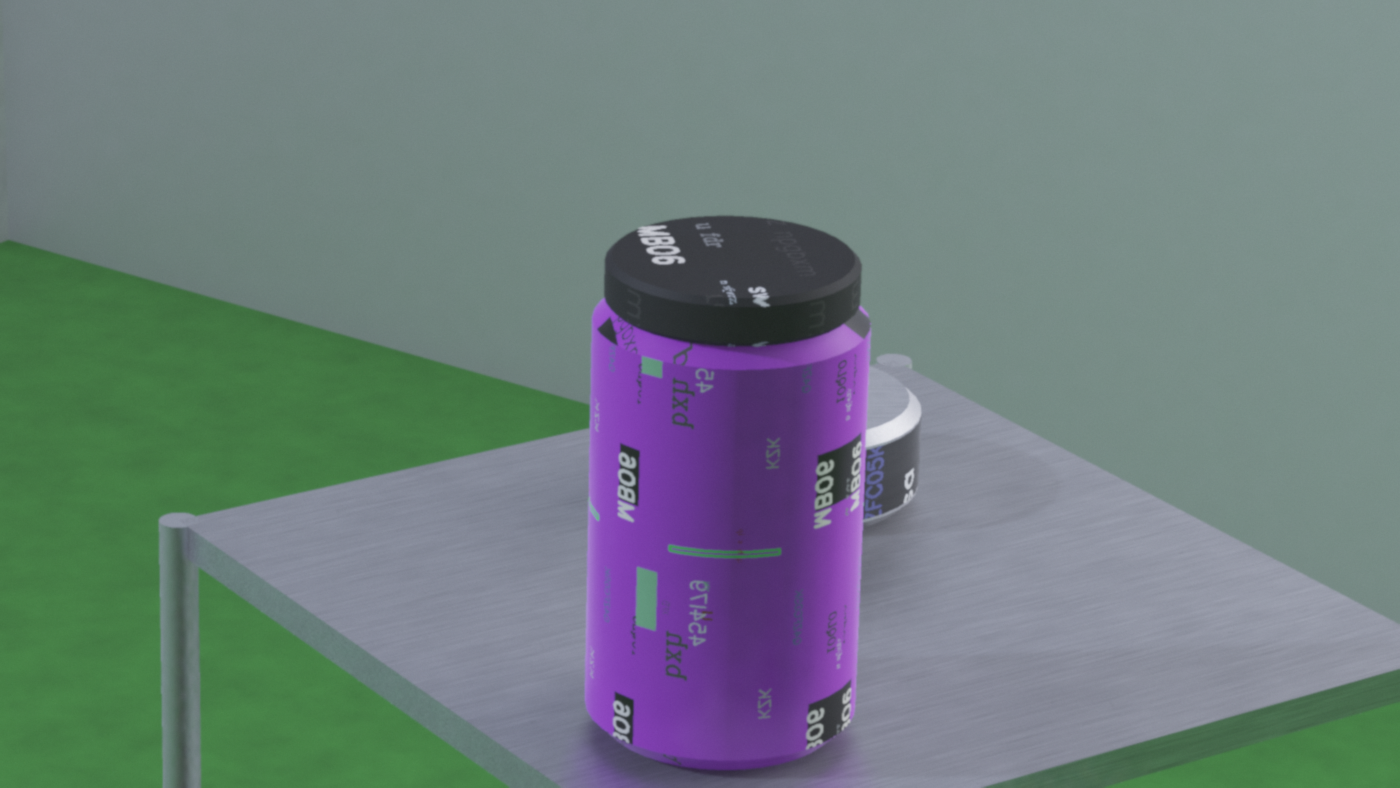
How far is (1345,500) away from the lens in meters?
4.536

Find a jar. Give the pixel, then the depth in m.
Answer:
[726,491], 1.415 m

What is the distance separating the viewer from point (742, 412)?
1407mm

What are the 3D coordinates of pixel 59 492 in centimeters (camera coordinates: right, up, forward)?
(-62.6, -9.6, 477.9)

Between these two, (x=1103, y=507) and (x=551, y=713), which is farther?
(x=1103, y=507)

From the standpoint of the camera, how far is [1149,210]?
179.89 inches

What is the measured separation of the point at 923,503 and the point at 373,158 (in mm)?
3493

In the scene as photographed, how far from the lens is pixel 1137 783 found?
423.3 centimetres

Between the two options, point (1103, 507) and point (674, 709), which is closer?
point (674, 709)

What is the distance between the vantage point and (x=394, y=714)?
14.188 ft

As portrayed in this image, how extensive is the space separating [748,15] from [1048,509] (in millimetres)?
3151

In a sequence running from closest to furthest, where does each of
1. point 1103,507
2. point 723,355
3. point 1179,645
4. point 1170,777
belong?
1. point 723,355
2. point 1179,645
3. point 1103,507
4. point 1170,777

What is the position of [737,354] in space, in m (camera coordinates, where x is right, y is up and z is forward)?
(0.011, 0.011, 1.404)

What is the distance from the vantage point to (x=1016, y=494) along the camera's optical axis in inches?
65.39

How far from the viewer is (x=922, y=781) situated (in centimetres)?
145.1

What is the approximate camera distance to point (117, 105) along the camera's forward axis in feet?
17.387

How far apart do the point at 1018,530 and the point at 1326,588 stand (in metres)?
0.107

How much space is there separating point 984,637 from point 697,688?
0.143 m
